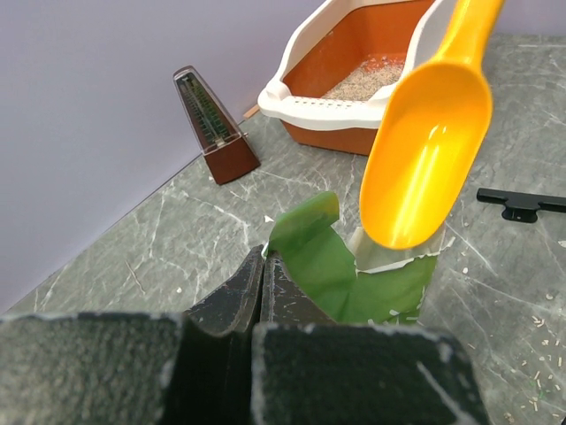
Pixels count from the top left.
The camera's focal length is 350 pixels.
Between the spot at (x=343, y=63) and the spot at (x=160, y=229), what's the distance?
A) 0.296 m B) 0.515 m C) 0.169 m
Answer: B
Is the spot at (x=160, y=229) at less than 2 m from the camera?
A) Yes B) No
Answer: A
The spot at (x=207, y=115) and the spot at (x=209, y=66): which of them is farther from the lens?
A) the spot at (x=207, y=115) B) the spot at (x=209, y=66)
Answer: B
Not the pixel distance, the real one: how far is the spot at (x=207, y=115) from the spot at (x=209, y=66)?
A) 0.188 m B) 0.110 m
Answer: A
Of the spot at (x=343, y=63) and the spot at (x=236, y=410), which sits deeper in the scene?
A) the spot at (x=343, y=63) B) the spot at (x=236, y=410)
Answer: A
